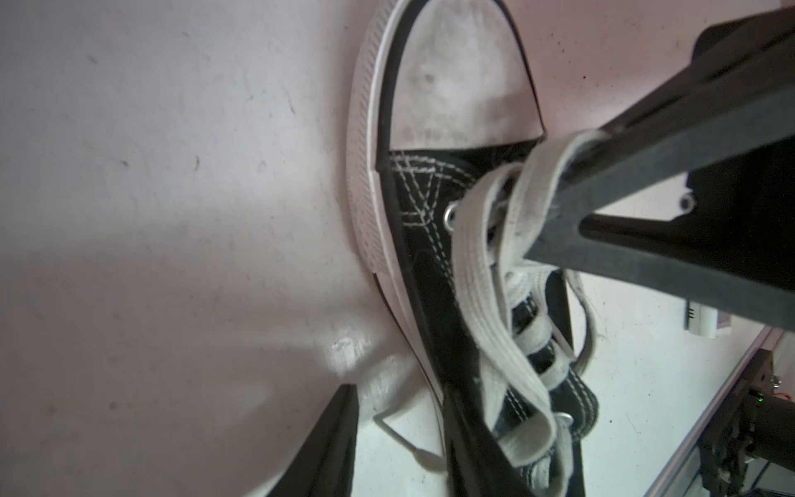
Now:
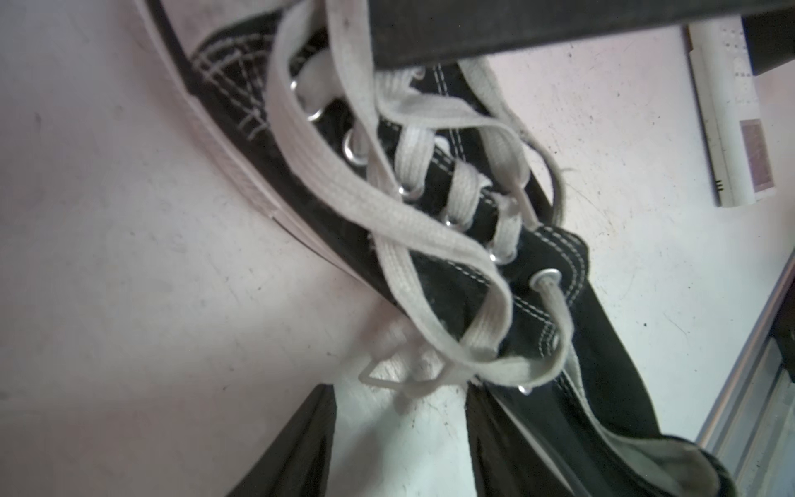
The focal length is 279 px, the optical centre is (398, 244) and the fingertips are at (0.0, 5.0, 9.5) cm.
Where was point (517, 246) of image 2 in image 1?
[555, 388]
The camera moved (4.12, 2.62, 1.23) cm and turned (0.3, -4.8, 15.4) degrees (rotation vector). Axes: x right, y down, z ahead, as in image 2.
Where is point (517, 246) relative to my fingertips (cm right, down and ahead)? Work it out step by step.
In image 1: (555, 388)
Lens distortion: small
Without the rotation = (555, 388) rotated by (-0.3, 4.8, -15.4) degrees = (623, 345)
Disparity in x = 623 - 517 = 106 px
Pixels from centre = 623 - 398 = 225 px
Depth = (focal length · move right - pixels from centre · move ahead) / disparity = (279 · 4.12 - 225 · 1.23) / 106 = (1149.48 - 276.75) / 106 = 872.73 / 106 = 8.2 cm
Right of the camera = (x - centre x) · depth / focal length = (517 - 398) · 8.2 / 279 = 3.5 cm
Down from the camera = (y - centre y) · depth / focal length = (246 - 244) · 8.2 / 279 = 0.1 cm
Offset = (right, down, depth) - fingertips = (3.5, 0.1, 8.2) - (0.0, 5.0, 9.5) = (3.5, -4.9, -1.3) cm
If I closed now, would that point be between the fingertips? no
